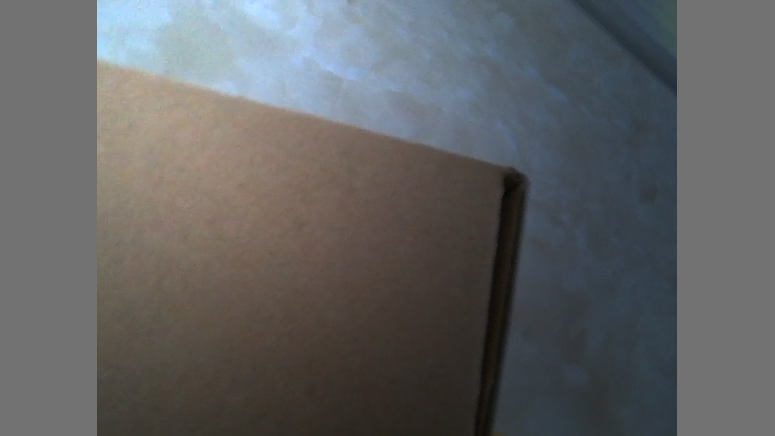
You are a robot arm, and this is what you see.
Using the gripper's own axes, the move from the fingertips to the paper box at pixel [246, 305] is 14 mm to the left, 50 mm up and 32 mm back.
